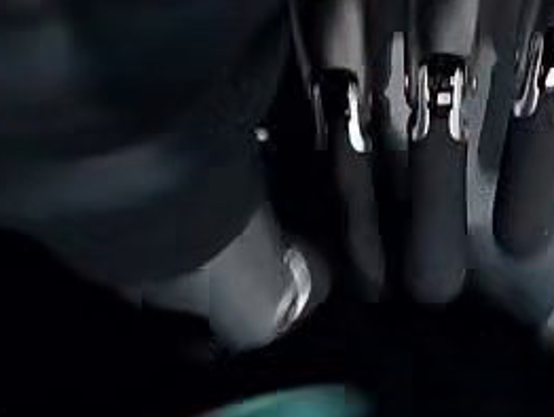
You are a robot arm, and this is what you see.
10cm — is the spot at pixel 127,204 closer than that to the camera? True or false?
true

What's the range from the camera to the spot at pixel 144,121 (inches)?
approx. 3.0in

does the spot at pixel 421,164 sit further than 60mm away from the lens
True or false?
true

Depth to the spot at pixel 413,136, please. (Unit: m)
approx. 0.128m

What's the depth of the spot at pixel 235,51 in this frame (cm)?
approx. 8.1cm

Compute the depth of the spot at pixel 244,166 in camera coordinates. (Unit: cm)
approx. 10.0cm

